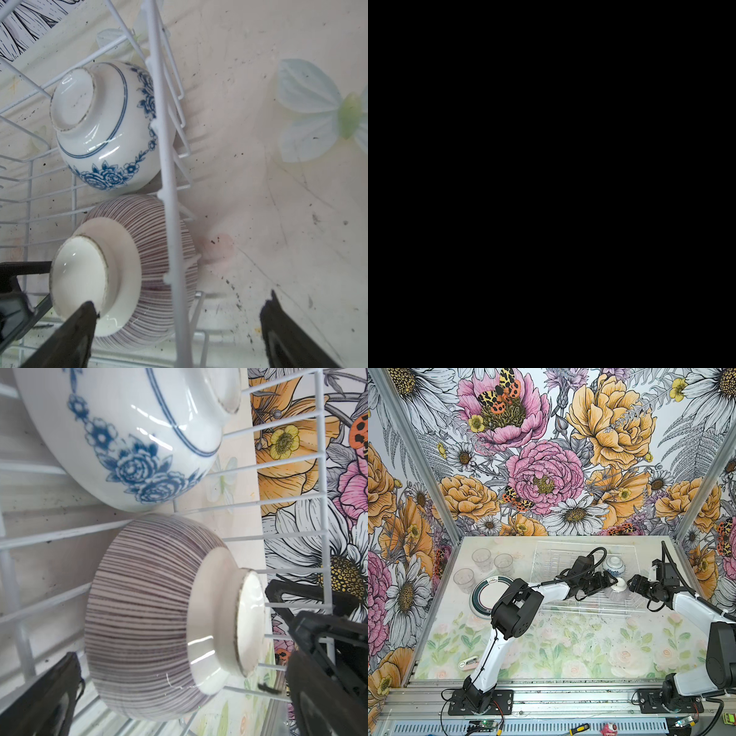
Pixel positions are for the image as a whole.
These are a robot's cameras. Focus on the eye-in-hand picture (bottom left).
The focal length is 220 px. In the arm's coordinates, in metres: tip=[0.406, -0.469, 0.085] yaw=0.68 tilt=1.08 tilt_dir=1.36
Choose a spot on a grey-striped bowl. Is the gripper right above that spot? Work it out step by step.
Grey-striped bowl: pixel (149, 619)
Spot straight below the gripper: (183, 668)
Gap right in the picture ~ -0.011 m
Gap up in the picture ~ 0.019 m
Picture right, in the arm's axes = (cos(yaw), sin(yaw)) = (cos(0.68), sin(0.68)) = (0.778, 0.629)
Picture up, in the arm's axes = (-sin(yaw), cos(yaw)) = (-0.629, 0.778)
Move = gap right * picture right + gap up * picture up = -0.011 * (0.778, 0.629) + 0.019 * (-0.629, 0.778) = (-0.021, 0.008) m
New position = tip + move = (0.406, -0.469) + (-0.021, 0.008) = (0.385, -0.461) m
Distance to move = sqrt((-0.021)**2 + 0.008**2) = 0.022 m
Lined up (within 0.02 m)? 0.022 >= 0.02, so no
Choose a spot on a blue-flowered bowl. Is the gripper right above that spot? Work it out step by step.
Blue-flowered bowl: pixel (136, 422)
Spot straight below the gripper: (183, 668)
Gap right in the picture ~ -0.028 m
Gap up in the picture ~ 0.088 m
Picture right, in the arm's axes = (cos(yaw), sin(yaw)) = (cos(0.68), sin(0.68)) = (0.778, 0.629)
Picture up, in the arm's axes = (-sin(yaw), cos(yaw)) = (-0.629, 0.778)
Move = gap right * picture right + gap up * picture up = -0.028 * (0.778, 0.629) + 0.088 * (-0.629, 0.778) = (-0.077, 0.051) m
New position = tip + move = (0.406, -0.469) + (-0.077, 0.051) = (0.329, -0.418) m
Distance to move = sqrt((-0.077)**2 + 0.051**2) = 0.092 m
Lined up (within 0.02 m)? 0.092 >= 0.02, so no
